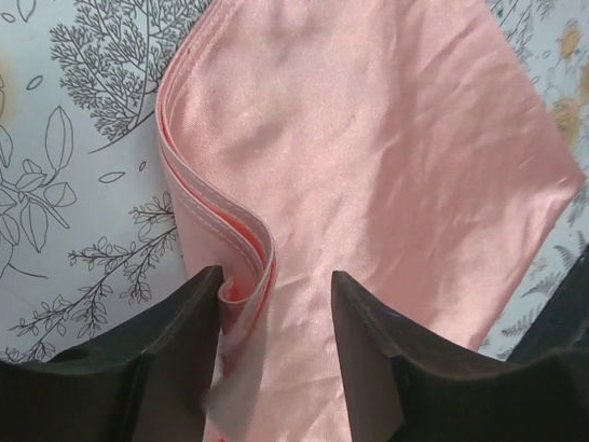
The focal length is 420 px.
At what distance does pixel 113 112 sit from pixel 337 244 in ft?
0.365

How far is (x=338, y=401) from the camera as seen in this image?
0.758ft

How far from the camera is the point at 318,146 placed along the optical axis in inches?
7.20

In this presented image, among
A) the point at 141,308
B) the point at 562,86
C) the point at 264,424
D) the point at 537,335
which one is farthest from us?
the point at 537,335

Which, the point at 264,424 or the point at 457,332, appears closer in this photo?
the point at 264,424

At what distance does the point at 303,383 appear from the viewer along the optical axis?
0.216 meters

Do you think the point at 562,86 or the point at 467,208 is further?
the point at 562,86

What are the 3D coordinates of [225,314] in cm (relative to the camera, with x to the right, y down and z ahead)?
(-2.4, 3.3, 14.9)

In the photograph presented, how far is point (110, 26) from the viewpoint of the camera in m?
0.136

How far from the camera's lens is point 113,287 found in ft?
0.520

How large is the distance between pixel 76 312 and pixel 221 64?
0.107 m

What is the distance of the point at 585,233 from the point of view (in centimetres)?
32.4

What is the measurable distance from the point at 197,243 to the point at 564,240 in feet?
0.915

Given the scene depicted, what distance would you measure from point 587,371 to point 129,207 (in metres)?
0.148

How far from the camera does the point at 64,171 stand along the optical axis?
0.140 m

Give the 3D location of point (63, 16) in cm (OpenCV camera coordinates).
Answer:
(-7.2, -6.4, 12.9)

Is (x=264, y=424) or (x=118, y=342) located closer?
(x=118, y=342)

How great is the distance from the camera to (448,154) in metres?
0.220

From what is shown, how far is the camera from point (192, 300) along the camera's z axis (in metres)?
0.108

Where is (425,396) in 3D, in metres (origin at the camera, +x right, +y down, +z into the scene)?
(0.017, 0.022, 0.054)

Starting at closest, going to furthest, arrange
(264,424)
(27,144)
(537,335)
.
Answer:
(27,144) < (264,424) < (537,335)

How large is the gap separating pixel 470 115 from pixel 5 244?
0.212 meters

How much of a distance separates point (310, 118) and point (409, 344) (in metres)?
0.118
